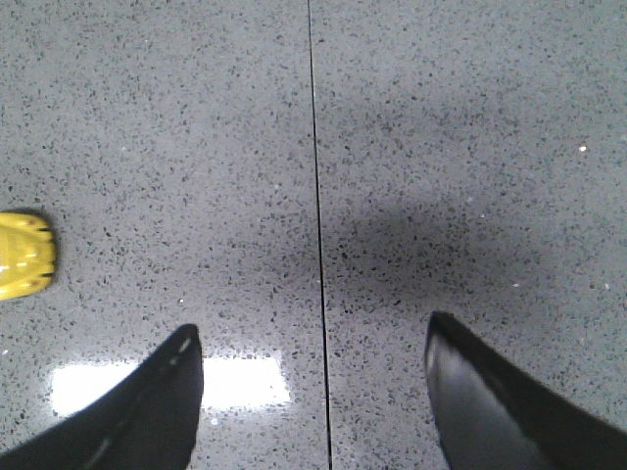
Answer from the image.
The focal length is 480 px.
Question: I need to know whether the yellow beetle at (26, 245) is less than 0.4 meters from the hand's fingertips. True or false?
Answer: true

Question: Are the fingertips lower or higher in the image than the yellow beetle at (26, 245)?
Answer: lower

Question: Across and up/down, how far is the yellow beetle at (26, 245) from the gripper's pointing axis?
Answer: left by 0.157 meters; down by 0.032 meters

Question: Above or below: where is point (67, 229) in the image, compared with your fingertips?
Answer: above

